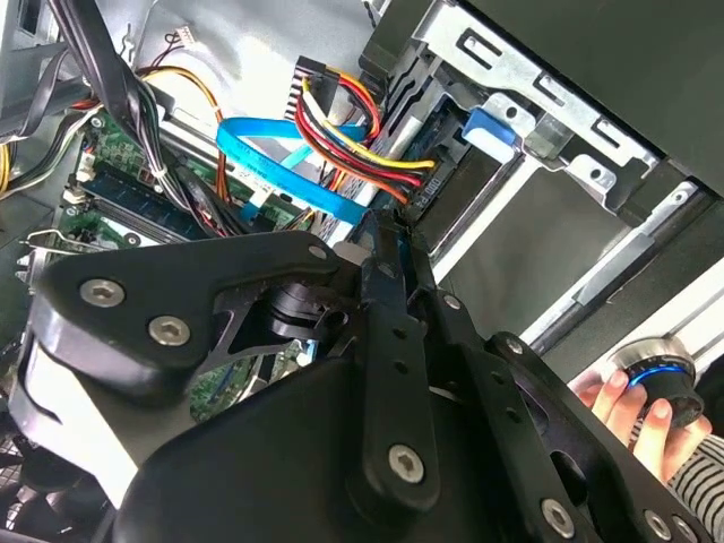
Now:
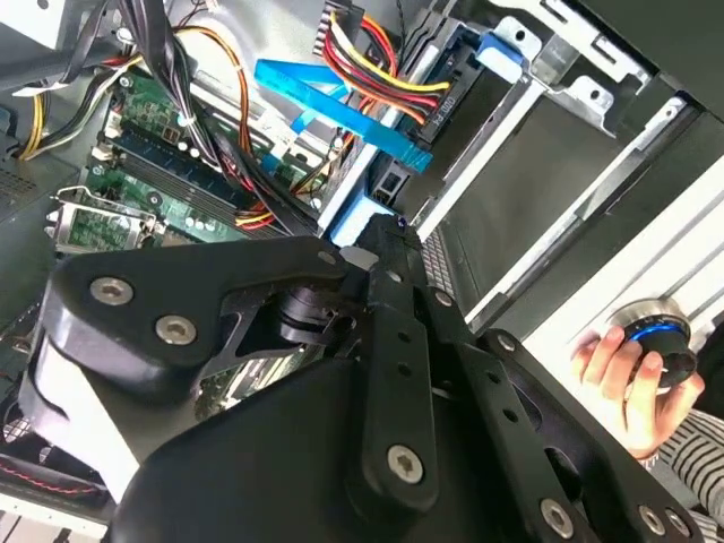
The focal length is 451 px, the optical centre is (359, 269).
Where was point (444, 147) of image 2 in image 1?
[428, 223]
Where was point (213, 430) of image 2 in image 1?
on the gripper
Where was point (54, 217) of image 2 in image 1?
[26, 262]
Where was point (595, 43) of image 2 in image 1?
[596, 126]
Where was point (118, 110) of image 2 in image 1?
[90, 151]
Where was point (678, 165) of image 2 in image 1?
[688, 254]
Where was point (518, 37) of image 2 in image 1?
[509, 114]
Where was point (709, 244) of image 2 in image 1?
[716, 283]
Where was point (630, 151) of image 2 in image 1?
[636, 235]
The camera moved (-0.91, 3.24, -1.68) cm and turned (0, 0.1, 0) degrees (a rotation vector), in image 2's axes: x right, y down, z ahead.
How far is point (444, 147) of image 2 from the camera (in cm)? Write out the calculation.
Same point in image 1: (428, 223)
Lens distortion: small
Corrected for the turn = (428, 223) rotated by (0, -0.1, 0) degrees = (427, 223)
Shift in y = 223 − 147 = 76 px
Pixels from centre = 223 − 269 = -46 px
Depth = (focal length × move down − pixels from centre × move ahead) / shift = (451 × 3.24 − (-46) × (-1.68)) / 76 = (1461.24 − 77.28) / 76 = 1383.96 / 76 = 18.2 cm
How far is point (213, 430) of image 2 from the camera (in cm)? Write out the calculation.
Same point in image 1: it moves with the camera, so can't triangulate
Depth by eye ≈ 6.2 cm
